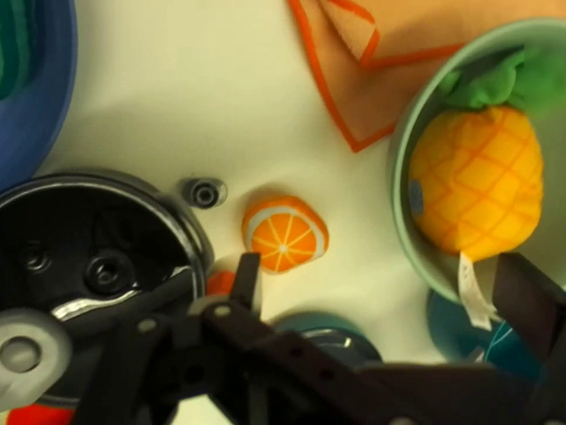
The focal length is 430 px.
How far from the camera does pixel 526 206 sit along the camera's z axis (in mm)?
266

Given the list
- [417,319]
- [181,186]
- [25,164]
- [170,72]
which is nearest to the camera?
[25,164]

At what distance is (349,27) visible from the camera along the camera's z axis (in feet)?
0.930

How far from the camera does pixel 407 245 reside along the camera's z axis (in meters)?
0.254

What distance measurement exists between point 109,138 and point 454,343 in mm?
301

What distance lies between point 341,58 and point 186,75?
0.345 ft

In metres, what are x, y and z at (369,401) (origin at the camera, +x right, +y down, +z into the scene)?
(0.015, 0.033, 0.075)

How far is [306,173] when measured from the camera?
0.316m

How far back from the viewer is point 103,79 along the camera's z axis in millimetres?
274

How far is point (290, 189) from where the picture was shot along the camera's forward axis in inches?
12.45

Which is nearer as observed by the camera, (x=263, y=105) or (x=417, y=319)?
(x=263, y=105)

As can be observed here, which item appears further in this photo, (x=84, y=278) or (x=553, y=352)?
(x=84, y=278)

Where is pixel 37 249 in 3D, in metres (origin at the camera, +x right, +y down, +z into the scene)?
(-0.114, 0.017, 0.204)

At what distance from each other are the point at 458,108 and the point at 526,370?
21.6 cm

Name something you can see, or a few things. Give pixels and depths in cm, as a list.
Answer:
- orange-trimmed peach towel (418, 32): 29.9 cm

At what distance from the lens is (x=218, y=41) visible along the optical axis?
28.0cm

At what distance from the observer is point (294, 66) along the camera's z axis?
0.293m

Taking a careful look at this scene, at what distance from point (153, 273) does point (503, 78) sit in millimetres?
226
